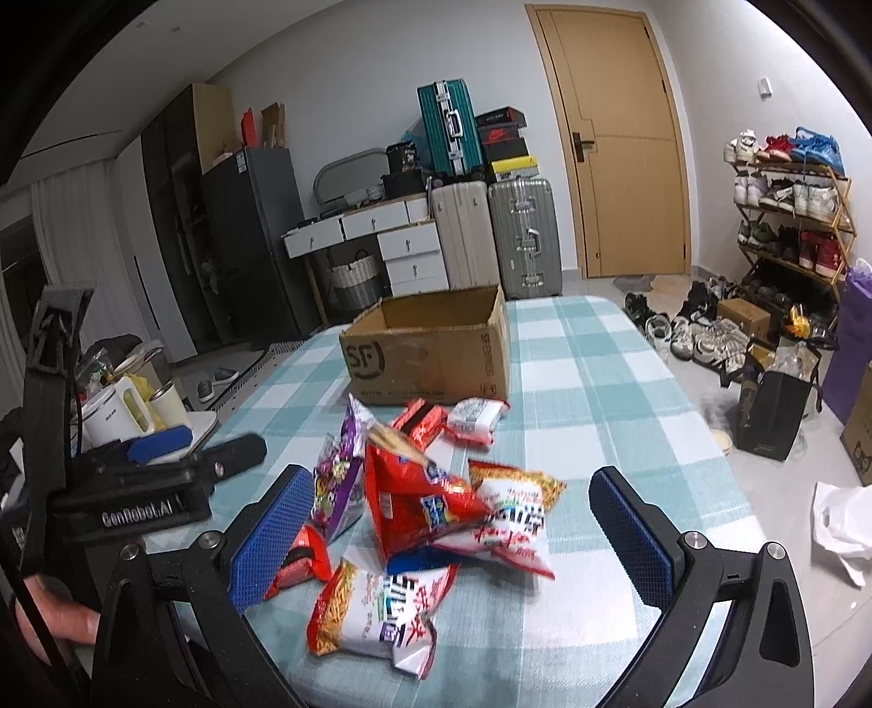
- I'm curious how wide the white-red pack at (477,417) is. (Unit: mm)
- It's about 58 millimeters across.
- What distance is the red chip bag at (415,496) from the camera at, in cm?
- Depth: 22.2 centimeters.
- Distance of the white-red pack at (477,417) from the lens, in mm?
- I'd say 372 millimeters.
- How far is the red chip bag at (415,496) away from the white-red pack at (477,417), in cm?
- I'd say 16.4 centimeters.
